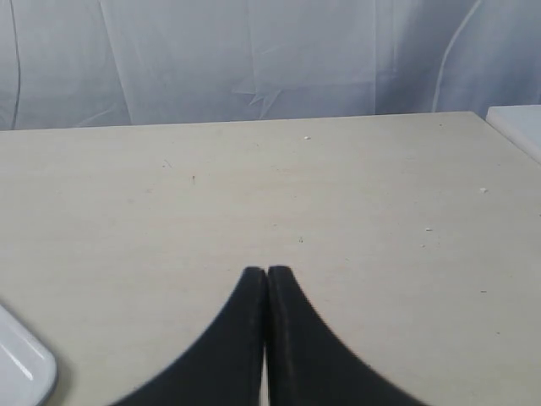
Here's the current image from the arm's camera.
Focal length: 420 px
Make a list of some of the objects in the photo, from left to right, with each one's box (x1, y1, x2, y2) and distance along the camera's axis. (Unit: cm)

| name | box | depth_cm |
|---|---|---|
| gray plastic sheet | [0, 0, 541, 129] | 77.0 |
| white plastic tray | [486, 105, 541, 163] | 60.9 |

